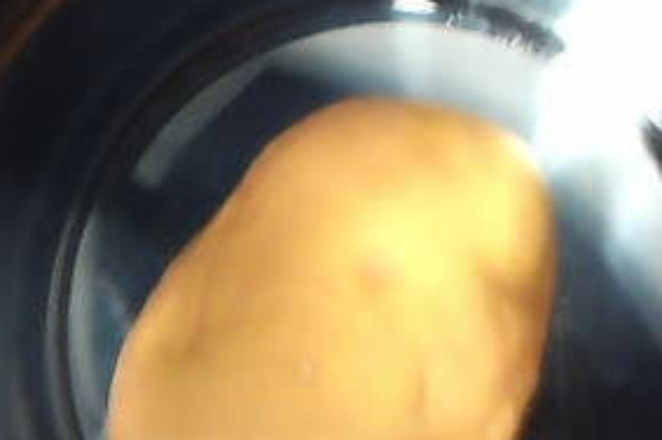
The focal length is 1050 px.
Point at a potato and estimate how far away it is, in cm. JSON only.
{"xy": [340, 328], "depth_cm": 14.5}
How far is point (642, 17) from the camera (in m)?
0.199
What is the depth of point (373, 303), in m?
0.146
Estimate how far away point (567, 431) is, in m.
0.190
